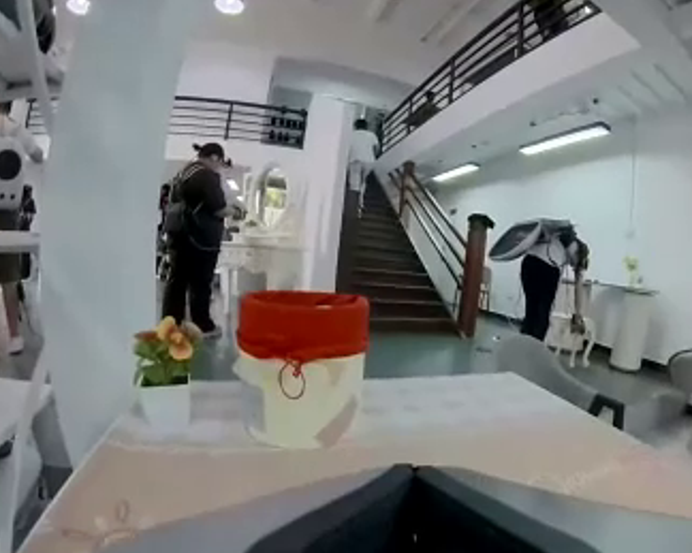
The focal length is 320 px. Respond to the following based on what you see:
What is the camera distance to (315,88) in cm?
590.7

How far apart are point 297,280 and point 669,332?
3.517 metres

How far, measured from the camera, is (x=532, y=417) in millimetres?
469

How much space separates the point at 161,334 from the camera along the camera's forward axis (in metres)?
0.395

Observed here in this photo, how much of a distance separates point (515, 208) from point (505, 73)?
184.1cm

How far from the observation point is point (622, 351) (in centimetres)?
216.9

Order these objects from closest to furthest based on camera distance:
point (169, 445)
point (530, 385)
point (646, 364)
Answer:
1. point (169, 445)
2. point (530, 385)
3. point (646, 364)

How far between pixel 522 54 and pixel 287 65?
455.1 centimetres

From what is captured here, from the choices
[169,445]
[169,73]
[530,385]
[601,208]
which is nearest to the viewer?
[169,445]

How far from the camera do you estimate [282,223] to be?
10.455ft

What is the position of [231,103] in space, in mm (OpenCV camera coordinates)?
(-2089, -3063, 5466)

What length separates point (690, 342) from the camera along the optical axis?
176.1 centimetres

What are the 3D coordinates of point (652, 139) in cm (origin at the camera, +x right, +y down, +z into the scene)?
(293.4, -148.3, 221.9)

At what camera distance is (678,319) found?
6.248 feet

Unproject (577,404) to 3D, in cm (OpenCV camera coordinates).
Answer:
(82.0, 45.6, 90.5)

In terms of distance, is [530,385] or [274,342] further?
[530,385]

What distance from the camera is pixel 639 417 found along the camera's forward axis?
1491mm

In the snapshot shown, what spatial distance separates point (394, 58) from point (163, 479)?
7.057 metres

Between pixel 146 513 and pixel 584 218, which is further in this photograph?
pixel 584 218

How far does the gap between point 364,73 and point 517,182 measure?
3.839 metres

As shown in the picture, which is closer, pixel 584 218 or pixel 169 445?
pixel 169 445

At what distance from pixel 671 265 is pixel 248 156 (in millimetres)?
6216

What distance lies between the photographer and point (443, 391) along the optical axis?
587mm
